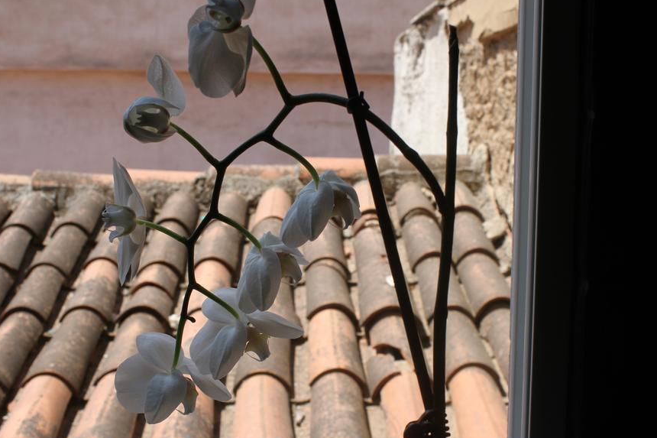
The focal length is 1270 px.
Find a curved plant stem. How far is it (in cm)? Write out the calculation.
Pixel: (296, 157)
Endpoints: (270, 137), (318, 176)
Apparent size = sqrt((318 - 270)^2 + (176 - 137)^2) = 62 px
Physical size ≈ 3.7 cm
Depth = focal length * physical size / apparent size = 1270 * 3.7 / 62 = 75.8 cm
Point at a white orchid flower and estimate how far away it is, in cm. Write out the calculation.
Pixel: (125, 222)
Endpoints: (114, 159), (130, 280)
Apparent size = sqrt((130 - 114)^2 + (280 - 159)^2) = 122 px
Physical size ≈ 7.4 cm
Depth = focal length * physical size / apparent size = 1270 * 7.4 / 122 = 77.0 cm
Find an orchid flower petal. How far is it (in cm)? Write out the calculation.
Pixel: (166, 84)
Endpoints: (153, 57), (181, 112)
Apparent size = sqrt((181 - 153)^2 + (112 - 57)^2) = 62 px
Physical size ≈ 3.7 cm
Depth = focal length * physical size / apparent size = 1270 * 3.7 / 62 = 75.8 cm
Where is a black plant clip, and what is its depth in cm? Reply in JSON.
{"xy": [428, 434], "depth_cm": 82.7}
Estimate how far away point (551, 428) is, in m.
0.87
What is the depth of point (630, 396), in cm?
84.9
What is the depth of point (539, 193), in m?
0.84
